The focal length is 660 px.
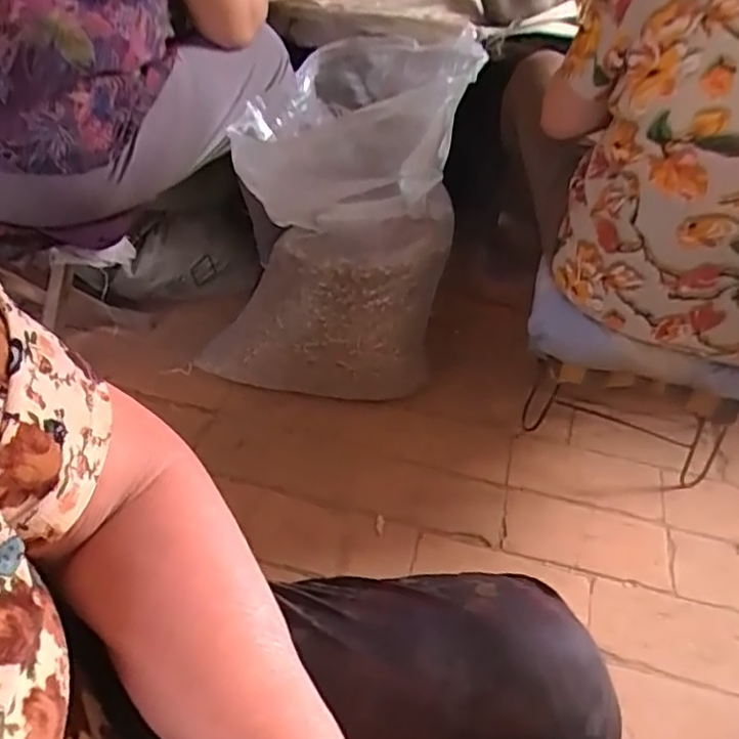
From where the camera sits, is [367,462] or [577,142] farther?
[367,462]

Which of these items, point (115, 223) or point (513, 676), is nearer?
point (513, 676)

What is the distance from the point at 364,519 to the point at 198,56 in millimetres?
712

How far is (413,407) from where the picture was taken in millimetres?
1112

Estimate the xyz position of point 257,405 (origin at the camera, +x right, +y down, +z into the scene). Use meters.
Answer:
(-0.188, 0.061, 1.103)

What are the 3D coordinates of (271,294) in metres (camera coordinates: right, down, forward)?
(-0.151, -0.116, 1.020)

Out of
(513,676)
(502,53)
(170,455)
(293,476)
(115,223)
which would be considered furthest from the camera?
(502,53)

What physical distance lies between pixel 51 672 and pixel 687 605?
882mm

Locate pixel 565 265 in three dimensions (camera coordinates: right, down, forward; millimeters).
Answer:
(260, -138, 872)

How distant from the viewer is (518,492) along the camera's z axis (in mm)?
1035

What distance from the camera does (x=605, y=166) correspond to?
82.8 centimetres

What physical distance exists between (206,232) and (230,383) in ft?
0.919

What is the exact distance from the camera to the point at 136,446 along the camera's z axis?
0.358 meters

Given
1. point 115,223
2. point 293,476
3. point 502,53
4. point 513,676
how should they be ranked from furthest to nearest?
point 502,53 → point 293,476 → point 115,223 → point 513,676

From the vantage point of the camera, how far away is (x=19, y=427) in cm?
28.0

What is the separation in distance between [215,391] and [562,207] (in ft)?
2.156

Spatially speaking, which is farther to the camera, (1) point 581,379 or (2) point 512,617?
(1) point 581,379

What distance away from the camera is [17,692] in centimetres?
24.6

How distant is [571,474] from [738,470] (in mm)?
318

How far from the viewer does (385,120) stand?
0.868 m

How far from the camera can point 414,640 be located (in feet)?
1.110

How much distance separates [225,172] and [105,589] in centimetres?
91.3

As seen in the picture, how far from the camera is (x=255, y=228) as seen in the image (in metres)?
1.212
